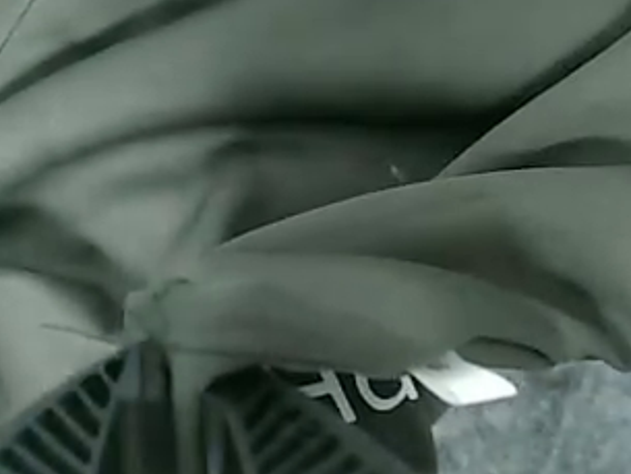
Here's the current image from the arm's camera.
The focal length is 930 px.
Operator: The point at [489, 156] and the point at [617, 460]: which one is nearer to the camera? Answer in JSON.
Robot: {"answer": "point at [489, 156]"}
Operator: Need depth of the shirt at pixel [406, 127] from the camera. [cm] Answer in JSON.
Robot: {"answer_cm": 20.3}
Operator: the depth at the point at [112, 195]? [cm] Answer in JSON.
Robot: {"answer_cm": 20.1}
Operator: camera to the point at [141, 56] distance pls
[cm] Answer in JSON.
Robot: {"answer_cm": 19.6}
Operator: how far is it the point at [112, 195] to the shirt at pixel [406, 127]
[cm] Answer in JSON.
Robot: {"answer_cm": 6.6}
